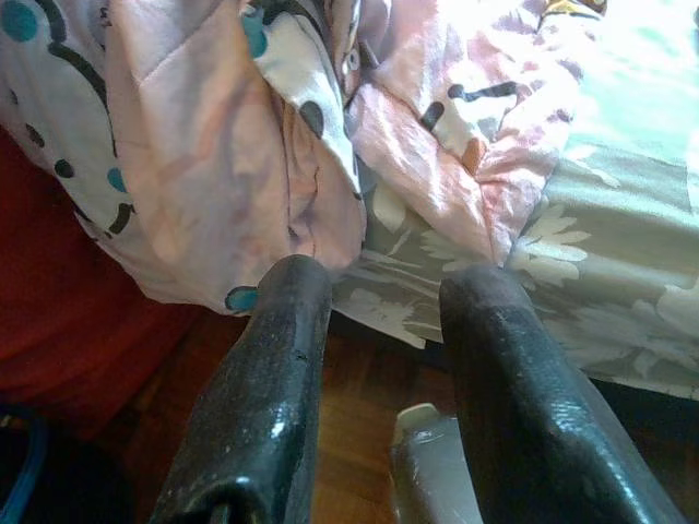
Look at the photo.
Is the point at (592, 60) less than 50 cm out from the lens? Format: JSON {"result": true}
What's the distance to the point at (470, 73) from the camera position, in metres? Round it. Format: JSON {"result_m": 0.30}
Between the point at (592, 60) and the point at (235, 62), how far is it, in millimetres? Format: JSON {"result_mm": 255}
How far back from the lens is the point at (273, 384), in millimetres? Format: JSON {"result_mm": 59}
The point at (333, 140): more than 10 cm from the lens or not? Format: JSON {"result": true}
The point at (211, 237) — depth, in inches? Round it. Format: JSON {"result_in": 13}
